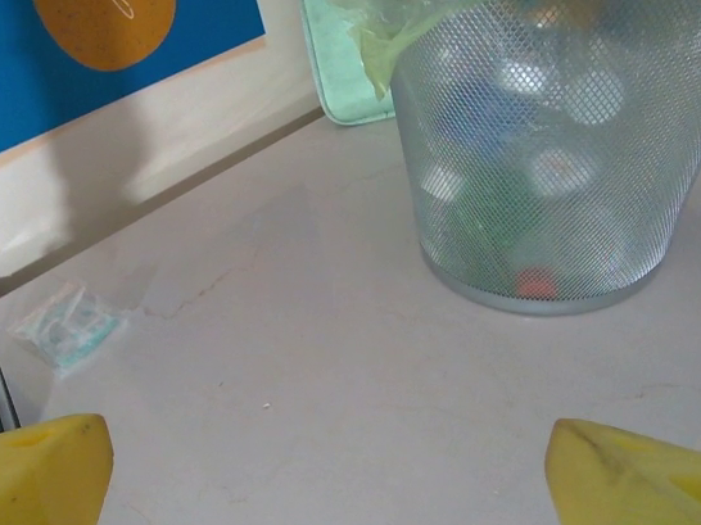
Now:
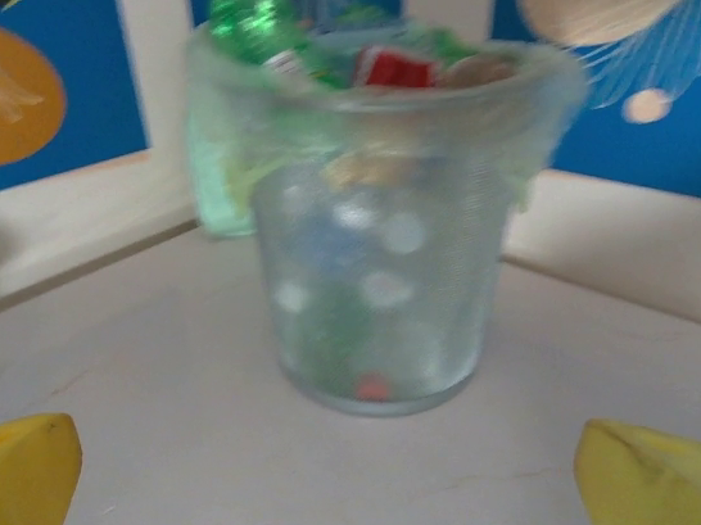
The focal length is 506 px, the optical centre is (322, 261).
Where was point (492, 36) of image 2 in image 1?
out of view
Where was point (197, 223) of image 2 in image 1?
[321, 113]
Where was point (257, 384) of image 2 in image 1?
[401, 281]
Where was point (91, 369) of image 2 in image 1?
[234, 268]
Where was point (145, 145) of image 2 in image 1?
[259, 31]
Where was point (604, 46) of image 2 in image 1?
out of view
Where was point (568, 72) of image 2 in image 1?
out of view
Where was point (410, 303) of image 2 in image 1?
[592, 185]
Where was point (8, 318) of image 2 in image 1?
[153, 222]
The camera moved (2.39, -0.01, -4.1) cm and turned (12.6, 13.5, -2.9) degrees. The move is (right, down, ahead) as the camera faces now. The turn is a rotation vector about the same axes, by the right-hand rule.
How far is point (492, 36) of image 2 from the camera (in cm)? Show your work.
Match in image 1: out of view, so can't triangulate
Estimated depth ≈ 61.3 cm
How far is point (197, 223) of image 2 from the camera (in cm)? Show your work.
Match in image 1: (321, 113)
Lens distortion: small
Without the rotation = (321, 113) rotated by (-12.6, -13.5, 2.9) degrees = (206, 223)
Parallax in x = 206 − 197 = 9 px, too small to triangulate
Estimated depth ≈ 85.0 cm
